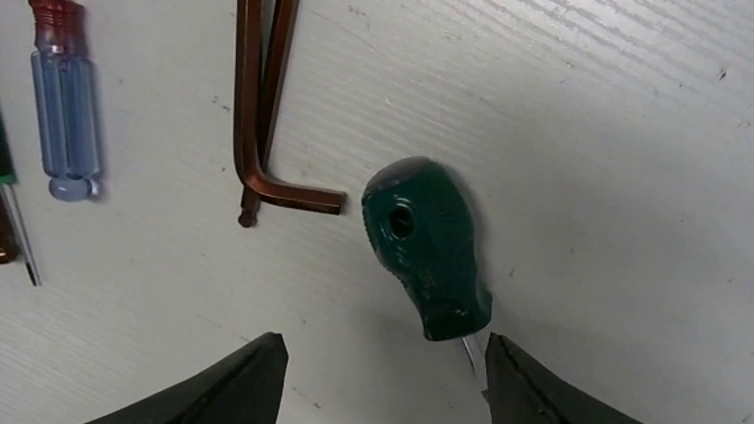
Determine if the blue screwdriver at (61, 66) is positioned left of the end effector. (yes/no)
yes
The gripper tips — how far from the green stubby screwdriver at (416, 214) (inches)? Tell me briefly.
approx 1.6 inches
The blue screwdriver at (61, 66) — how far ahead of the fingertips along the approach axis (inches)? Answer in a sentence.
It's 3.9 inches.
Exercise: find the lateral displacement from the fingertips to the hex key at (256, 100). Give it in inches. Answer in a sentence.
It comes to 1.8 inches to the left.
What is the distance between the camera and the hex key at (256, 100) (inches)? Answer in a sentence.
I'd say 6.9 inches.
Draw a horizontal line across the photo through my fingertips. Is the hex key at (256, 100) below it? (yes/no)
No.
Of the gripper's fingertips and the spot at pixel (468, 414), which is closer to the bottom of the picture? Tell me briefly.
The spot at pixel (468, 414) is closer to the bottom edge than the gripper's fingertips.
